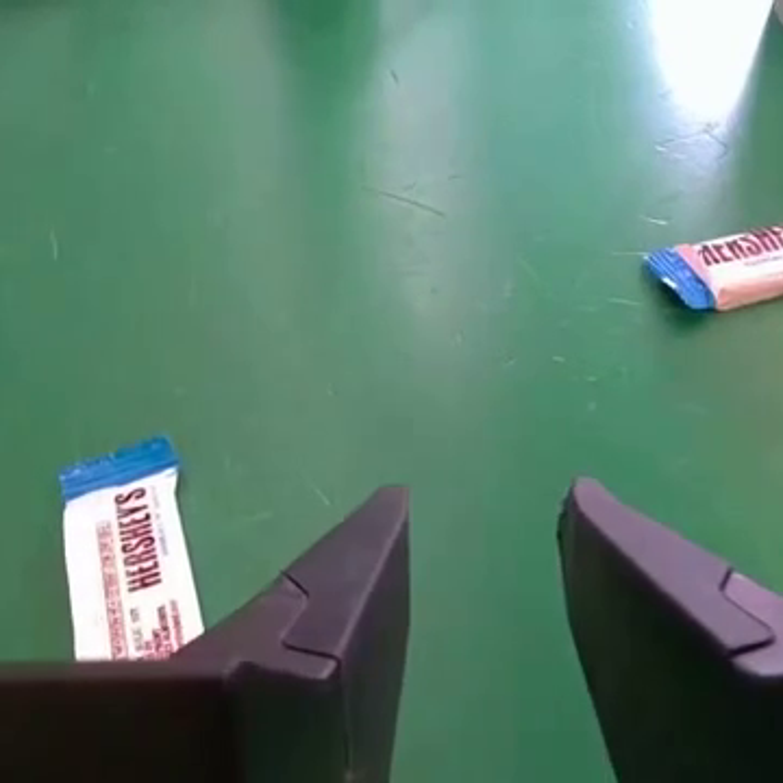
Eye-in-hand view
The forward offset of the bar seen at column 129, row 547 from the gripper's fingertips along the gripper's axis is 0.067 meters.
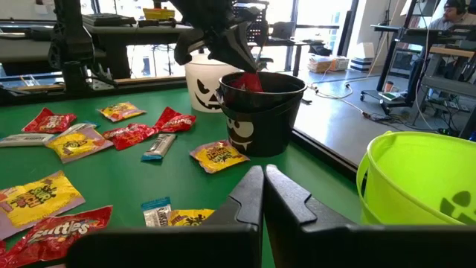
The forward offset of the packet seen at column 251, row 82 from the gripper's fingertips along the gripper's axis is 0.318 meters.
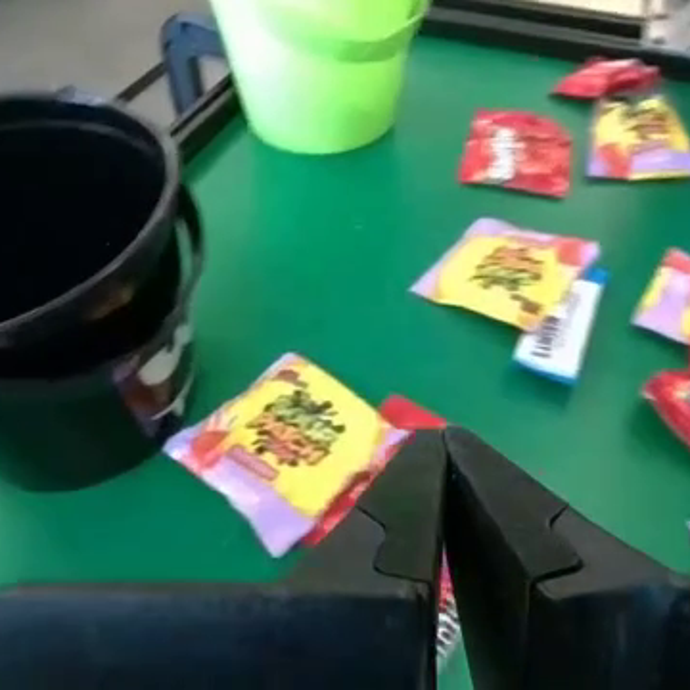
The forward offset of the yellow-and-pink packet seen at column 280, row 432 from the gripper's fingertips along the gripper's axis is 0.152 meters.
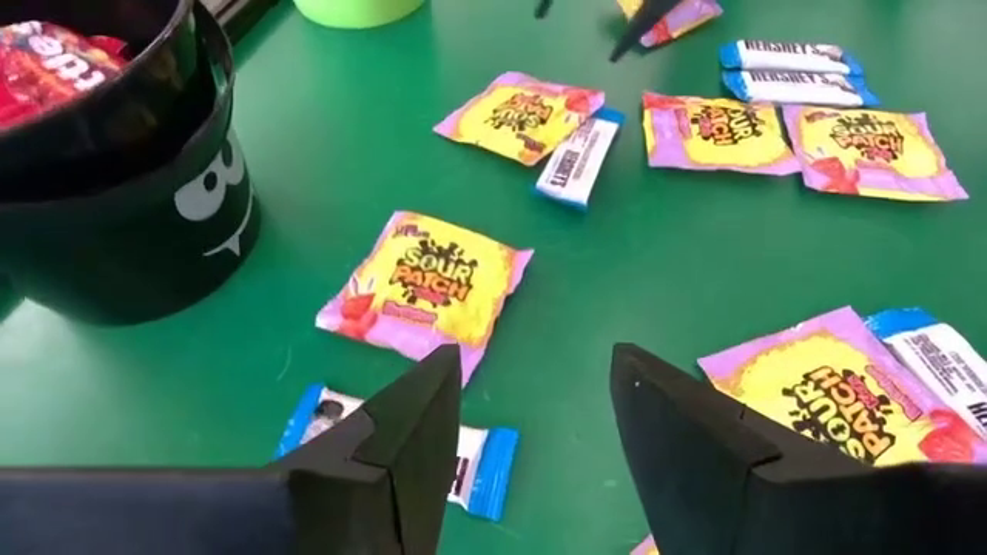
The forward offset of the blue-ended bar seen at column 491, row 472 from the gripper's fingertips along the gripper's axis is 0.058 meters.
